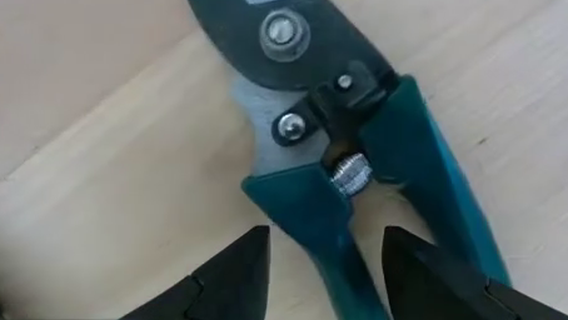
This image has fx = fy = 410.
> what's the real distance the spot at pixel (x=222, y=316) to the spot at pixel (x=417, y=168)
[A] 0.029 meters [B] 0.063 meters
B
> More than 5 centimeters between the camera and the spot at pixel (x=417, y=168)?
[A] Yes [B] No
A
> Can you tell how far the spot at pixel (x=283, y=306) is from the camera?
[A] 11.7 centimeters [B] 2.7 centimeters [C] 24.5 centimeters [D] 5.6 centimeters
A
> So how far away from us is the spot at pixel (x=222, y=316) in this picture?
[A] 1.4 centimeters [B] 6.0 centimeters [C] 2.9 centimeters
B
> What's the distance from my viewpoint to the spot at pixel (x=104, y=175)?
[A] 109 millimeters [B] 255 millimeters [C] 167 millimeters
A
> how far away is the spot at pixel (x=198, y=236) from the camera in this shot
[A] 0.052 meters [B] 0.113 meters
B
